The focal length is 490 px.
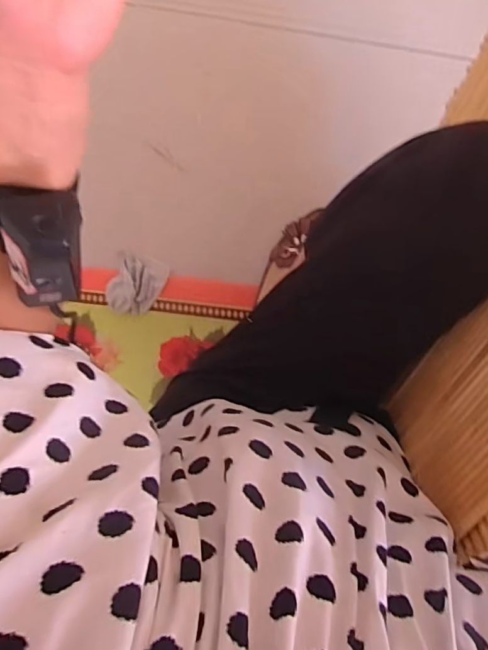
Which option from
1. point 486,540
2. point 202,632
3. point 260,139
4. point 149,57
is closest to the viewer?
point 202,632

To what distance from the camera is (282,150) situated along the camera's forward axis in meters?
0.827

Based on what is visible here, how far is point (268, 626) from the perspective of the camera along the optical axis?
21.1 cm

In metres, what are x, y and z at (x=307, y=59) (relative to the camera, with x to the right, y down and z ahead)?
(0.098, -0.408, 0.748)

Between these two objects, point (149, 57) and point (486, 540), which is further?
point (149, 57)

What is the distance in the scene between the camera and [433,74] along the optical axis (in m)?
0.689

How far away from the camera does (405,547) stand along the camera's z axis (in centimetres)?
30.1

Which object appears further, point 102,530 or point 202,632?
point 102,530

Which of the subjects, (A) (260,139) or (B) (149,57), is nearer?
(B) (149,57)

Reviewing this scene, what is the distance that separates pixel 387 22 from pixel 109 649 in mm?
813

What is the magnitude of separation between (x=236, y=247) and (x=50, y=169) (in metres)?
0.681

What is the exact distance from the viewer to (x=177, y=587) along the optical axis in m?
0.220

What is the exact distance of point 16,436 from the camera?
0.816 feet

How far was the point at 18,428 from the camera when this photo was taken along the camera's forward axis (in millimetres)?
254

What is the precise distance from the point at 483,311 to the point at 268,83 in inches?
20.83

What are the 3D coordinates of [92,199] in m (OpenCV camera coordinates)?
(-0.254, -0.210, 0.814)

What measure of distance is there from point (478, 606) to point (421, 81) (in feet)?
2.207

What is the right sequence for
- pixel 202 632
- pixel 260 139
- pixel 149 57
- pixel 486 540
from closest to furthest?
pixel 202 632 → pixel 486 540 → pixel 149 57 → pixel 260 139

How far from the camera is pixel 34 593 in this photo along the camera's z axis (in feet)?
0.626

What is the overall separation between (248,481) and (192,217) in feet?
2.177

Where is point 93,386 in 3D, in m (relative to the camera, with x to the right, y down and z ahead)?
(-0.098, 0.040, 0.315)

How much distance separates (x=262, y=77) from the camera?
0.769m

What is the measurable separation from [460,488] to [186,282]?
1.924 feet
